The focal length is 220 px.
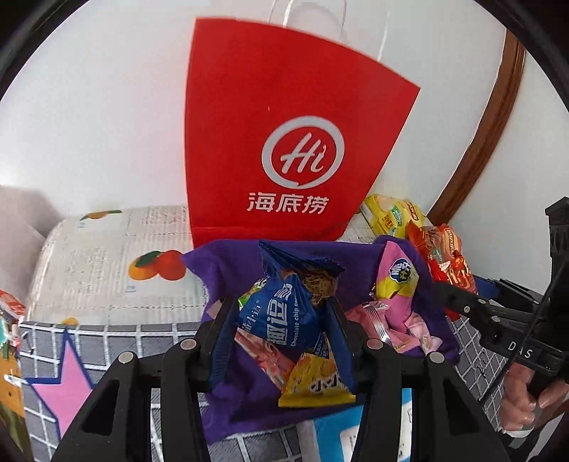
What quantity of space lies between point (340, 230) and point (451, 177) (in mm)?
502

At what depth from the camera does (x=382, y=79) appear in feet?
0.47

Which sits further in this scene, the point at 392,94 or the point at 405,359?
the point at 392,94

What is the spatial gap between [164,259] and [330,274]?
9.11 inches

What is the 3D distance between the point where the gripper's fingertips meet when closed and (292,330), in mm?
30

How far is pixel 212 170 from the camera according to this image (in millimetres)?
191

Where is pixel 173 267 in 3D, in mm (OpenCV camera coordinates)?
(-140, 26, 259)

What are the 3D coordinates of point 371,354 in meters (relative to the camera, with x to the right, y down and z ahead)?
(0.032, 0.038, 0.066)

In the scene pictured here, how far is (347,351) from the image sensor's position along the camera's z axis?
0.07 m

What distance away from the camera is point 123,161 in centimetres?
24.4

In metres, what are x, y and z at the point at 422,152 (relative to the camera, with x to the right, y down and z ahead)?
(0.330, -0.221, 0.395)

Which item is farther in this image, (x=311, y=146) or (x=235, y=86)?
(x=311, y=146)

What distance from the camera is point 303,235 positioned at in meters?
0.30

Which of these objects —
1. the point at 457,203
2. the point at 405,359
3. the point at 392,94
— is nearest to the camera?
the point at 405,359

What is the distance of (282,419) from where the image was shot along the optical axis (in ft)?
0.48

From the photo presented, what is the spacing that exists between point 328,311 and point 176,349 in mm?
72

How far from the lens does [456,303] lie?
12.2 centimetres

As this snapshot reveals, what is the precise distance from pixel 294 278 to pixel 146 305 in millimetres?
201

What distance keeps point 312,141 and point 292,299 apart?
0.15m

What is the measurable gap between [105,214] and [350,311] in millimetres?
403

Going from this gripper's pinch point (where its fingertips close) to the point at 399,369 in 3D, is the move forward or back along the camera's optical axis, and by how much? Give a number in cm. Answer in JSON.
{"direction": "back", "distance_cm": 7.4}

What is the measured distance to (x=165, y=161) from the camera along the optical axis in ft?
0.90

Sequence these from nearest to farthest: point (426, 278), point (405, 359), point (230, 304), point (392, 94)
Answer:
point (405, 359) → point (230, 304) → point (392, 94) → point (426, 278)

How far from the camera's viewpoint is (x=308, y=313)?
0.339ft

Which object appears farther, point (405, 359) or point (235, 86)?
point (235, 86)

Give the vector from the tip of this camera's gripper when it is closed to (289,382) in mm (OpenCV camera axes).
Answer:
(9, 91, 46)

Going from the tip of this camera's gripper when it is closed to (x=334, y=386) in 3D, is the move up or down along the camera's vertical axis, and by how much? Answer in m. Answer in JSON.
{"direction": "down", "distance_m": 0.090}
